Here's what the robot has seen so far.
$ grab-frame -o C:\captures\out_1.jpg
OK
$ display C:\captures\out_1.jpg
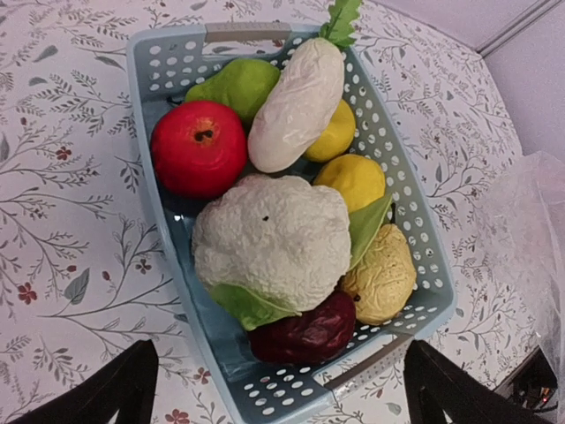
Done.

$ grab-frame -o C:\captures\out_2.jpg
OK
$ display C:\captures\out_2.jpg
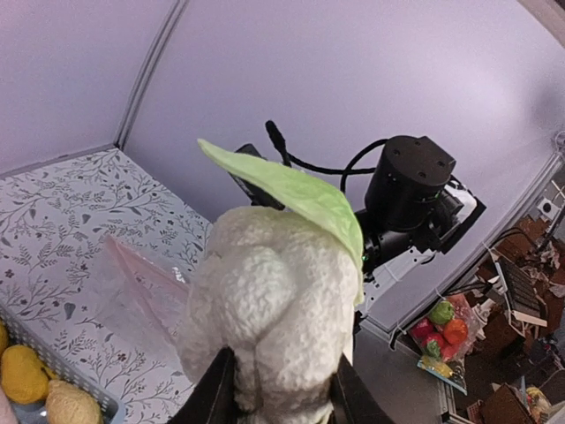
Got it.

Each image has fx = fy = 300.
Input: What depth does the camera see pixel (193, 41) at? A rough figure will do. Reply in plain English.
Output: Close to 710 mm.
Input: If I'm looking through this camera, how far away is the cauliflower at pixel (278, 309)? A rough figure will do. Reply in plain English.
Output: About 85 mm from the camera.
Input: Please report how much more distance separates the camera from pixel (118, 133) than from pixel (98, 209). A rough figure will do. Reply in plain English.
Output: Roughly 244 mm.
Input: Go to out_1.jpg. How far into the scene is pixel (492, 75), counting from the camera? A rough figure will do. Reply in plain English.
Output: It's 627 mm away.
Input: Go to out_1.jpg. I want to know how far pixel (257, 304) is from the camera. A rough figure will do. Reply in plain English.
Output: 161 mm or so.
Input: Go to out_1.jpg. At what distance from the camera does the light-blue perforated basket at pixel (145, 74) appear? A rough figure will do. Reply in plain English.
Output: Maybe 220 mm.
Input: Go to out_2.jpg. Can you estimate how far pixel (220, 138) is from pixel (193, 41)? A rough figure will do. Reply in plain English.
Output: I'd say 287 mm.
